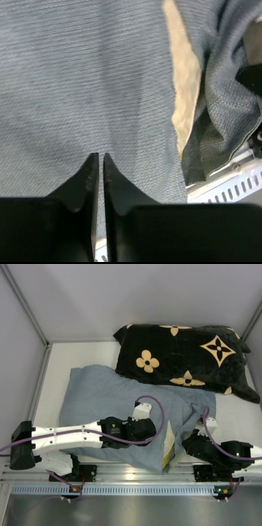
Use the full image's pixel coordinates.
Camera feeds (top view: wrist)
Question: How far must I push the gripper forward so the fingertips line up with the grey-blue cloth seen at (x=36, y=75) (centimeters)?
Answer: Approx. 5.8 centimeters

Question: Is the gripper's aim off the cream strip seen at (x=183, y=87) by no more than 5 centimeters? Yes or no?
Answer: No

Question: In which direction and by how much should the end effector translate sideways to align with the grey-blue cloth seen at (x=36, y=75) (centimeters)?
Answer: 4.7 centimeters left

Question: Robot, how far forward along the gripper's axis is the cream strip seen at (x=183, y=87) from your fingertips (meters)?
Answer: Approx. 0.067 meters

